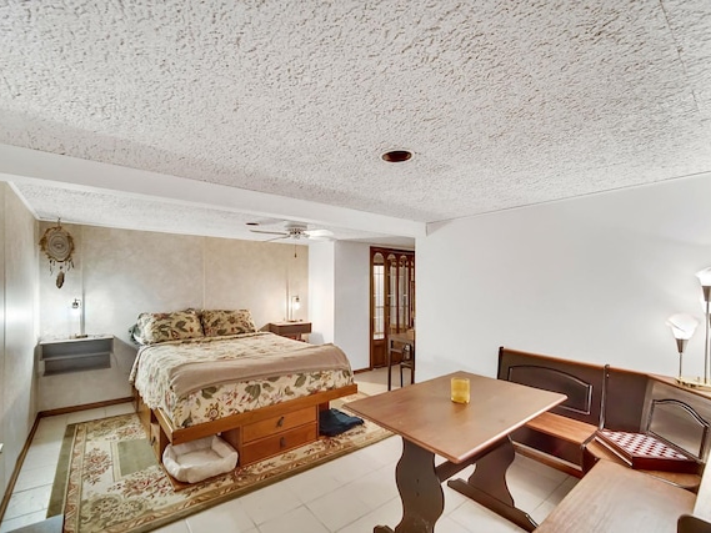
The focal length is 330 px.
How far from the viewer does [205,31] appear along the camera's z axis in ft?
3.02

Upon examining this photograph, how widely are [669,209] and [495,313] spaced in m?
1.53

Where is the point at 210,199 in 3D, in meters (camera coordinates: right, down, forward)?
(-1.03, -0.48, 2.33)

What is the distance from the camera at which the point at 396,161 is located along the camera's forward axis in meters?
1.92

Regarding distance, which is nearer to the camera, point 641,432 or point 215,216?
point 641,432

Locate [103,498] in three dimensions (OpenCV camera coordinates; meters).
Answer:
(-1.78, 1.64, 2.30)

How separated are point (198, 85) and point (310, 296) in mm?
4913

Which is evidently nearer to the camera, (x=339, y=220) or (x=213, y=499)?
(x=213, y=499)

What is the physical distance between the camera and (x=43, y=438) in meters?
3.16

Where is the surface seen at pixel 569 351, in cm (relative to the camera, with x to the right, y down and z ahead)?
(181, 72, 279)

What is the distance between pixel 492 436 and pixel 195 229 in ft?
13.5

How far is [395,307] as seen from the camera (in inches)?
242

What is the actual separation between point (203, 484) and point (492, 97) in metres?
3.11

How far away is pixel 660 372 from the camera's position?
91.7 inches

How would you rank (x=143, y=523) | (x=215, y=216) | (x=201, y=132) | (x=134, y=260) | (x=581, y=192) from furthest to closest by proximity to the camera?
(x=134, y=260) > (x=215, y=216) > (x=581, y=192) > (x=143, y=523) > (x=201, y=132)

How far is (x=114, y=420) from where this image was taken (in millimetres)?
3650

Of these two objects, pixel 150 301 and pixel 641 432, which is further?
pixel 150 301

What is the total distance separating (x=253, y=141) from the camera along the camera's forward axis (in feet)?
5.44

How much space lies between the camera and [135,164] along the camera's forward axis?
196cm

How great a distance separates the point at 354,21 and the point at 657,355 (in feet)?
9.56

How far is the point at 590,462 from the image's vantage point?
2.17 metres

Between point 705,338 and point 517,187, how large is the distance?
5.05ft

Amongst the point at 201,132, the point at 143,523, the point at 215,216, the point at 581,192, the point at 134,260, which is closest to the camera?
the point at 201,132
